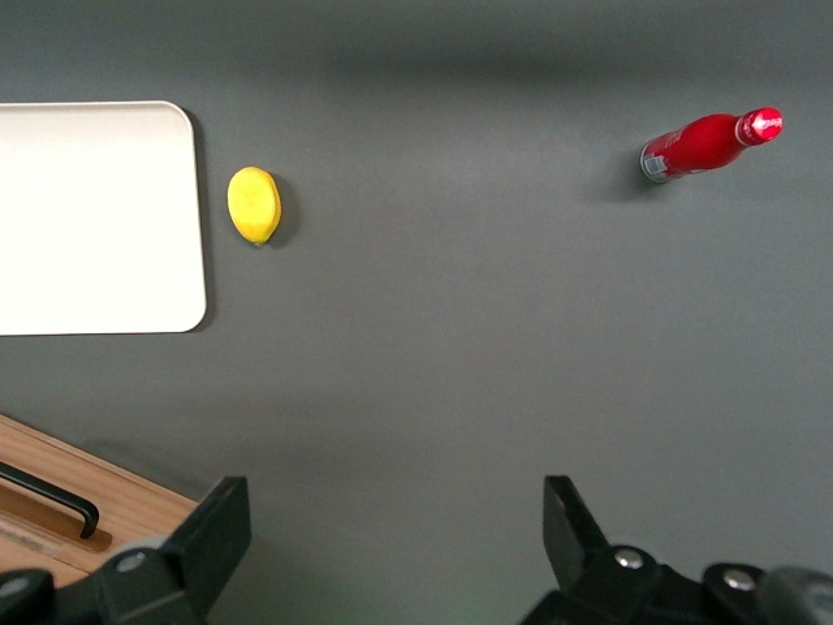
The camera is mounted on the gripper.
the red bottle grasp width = 5.1 centimeters.
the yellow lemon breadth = 5.6 centimeters.
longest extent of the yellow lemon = 8.4 centimeters.
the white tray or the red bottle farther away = The white tray.
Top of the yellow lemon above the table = 3.9 centimeters.
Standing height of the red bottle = 17.3 centimeters.
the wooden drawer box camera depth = 49.9 centimeters.
